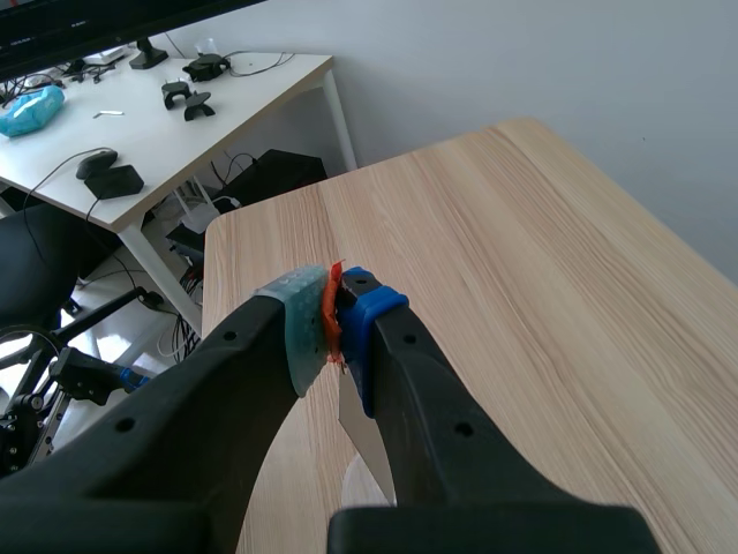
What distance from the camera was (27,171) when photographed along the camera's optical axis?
1125mm

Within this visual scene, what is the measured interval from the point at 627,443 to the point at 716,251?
0.787 meters

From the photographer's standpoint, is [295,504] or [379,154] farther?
[379,154]

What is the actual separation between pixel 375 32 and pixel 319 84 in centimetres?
21.4

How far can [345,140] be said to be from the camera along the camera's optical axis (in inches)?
54.01

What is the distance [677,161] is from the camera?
87.6cm

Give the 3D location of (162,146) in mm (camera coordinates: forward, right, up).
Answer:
(1040, -498, 299)

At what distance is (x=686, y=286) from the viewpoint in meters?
0.490

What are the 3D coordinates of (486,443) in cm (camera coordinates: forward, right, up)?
(6.4, 1.6, -2.4)

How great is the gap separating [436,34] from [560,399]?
33.51 inches

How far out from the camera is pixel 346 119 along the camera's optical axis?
4.407 feet

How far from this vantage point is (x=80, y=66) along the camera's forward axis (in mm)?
1694

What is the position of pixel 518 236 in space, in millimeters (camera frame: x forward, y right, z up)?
(598, 188, 51)

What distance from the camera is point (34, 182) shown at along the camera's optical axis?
3.502ft

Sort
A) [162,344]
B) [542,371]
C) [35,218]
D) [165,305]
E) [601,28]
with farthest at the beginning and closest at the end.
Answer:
[165,305], [162,344], [35,218], [601,28], [542,371]

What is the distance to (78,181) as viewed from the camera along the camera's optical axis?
1.012m

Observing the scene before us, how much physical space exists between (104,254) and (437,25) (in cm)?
191.7

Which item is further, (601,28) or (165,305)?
(165,305)

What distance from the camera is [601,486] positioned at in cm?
37.7

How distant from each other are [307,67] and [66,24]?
0.531m

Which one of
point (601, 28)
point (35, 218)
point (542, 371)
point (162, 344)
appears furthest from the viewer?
point (162, 344)

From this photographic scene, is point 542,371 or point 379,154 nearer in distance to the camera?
point 542,371

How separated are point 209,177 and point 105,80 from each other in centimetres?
45.5
